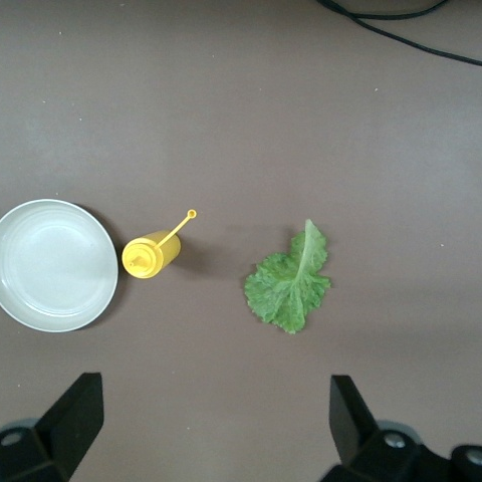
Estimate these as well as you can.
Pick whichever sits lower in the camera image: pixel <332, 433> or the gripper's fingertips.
pixel <332, 433>
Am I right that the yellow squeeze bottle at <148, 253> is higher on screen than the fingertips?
yes
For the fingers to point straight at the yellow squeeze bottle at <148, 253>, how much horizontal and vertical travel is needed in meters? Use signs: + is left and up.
[0.095, 0.016]
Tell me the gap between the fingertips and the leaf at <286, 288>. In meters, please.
0.414
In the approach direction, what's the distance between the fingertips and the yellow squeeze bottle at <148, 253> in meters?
0.274
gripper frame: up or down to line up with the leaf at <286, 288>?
down
